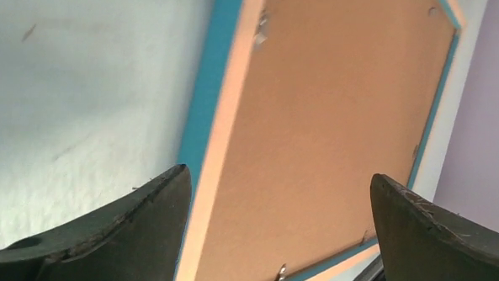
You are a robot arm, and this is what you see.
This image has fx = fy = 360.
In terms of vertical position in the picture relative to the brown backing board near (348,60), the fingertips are further down.
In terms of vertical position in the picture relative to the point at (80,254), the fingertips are further up.
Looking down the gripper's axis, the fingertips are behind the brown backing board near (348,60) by 157 mm.
